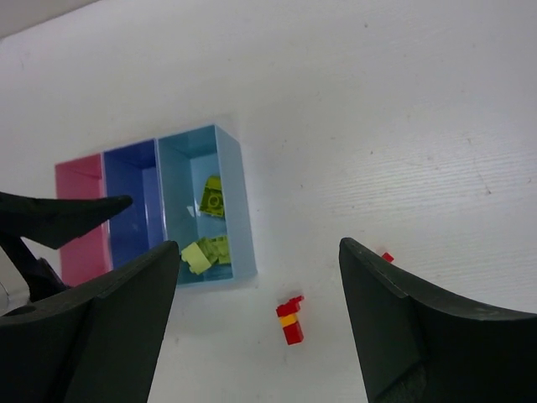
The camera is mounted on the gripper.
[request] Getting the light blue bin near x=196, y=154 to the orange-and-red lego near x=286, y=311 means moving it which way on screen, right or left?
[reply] Right
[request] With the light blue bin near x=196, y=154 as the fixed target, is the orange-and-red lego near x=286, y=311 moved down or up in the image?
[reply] Up
